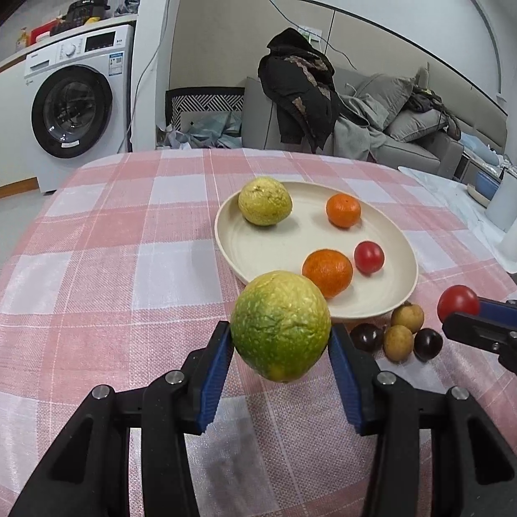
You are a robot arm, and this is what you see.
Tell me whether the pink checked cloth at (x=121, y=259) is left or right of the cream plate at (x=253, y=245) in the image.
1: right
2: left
2
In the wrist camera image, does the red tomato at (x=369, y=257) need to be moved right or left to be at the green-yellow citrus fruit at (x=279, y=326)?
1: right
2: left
2
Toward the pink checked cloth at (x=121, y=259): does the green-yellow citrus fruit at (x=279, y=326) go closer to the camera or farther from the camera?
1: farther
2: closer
1
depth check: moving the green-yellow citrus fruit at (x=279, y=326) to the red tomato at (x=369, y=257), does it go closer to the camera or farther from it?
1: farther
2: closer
1
